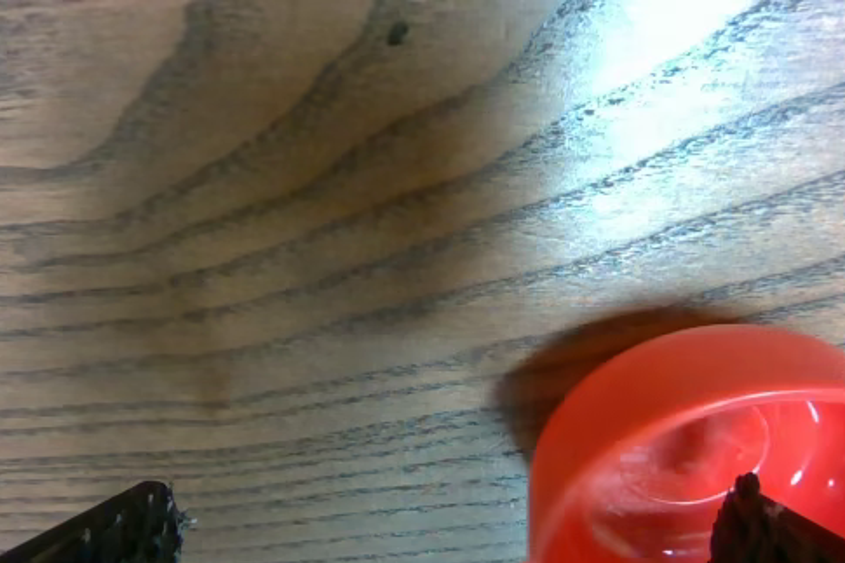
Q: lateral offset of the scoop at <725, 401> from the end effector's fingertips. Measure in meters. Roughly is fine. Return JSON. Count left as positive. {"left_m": -0.04}
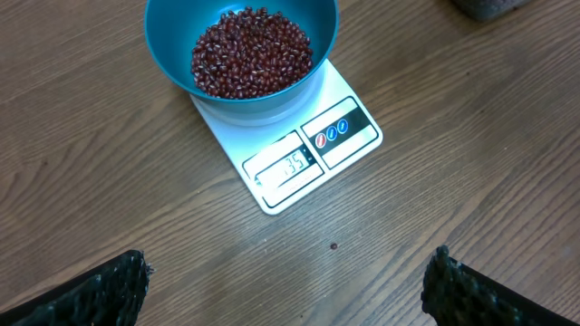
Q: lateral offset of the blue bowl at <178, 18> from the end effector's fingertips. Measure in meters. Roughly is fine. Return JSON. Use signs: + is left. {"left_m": 0.11}
